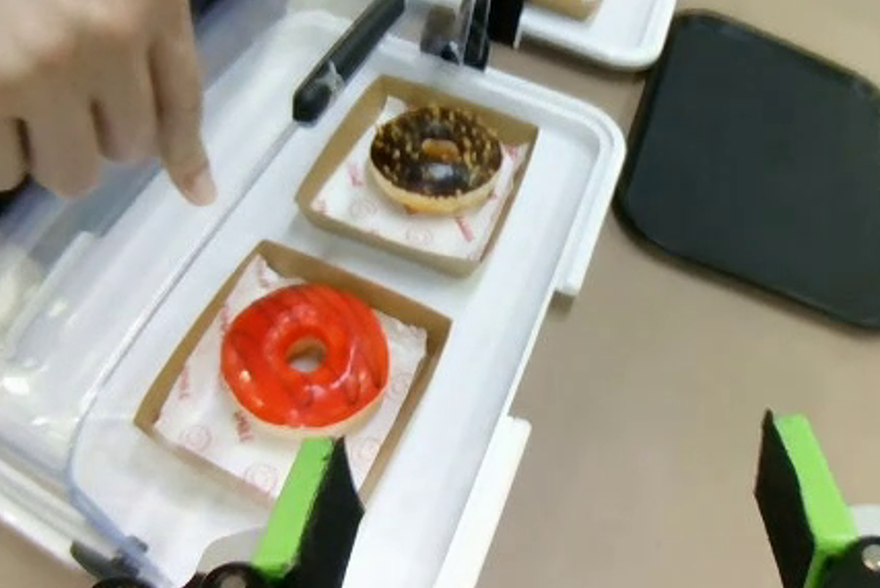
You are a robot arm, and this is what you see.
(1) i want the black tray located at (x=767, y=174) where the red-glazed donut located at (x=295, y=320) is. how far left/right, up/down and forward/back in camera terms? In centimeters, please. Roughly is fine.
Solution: 34 centimeters left; 9 centimeters down; 21 centimeters back
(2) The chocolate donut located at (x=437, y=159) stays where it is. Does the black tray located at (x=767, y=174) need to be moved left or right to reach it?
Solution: left
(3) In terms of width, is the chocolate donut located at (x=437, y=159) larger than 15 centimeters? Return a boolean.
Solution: false
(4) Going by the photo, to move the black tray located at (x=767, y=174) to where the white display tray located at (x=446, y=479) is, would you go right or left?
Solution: left
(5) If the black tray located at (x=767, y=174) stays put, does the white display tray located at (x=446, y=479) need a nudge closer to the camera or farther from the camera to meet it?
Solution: farther
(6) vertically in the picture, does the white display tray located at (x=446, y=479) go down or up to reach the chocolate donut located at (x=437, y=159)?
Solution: up
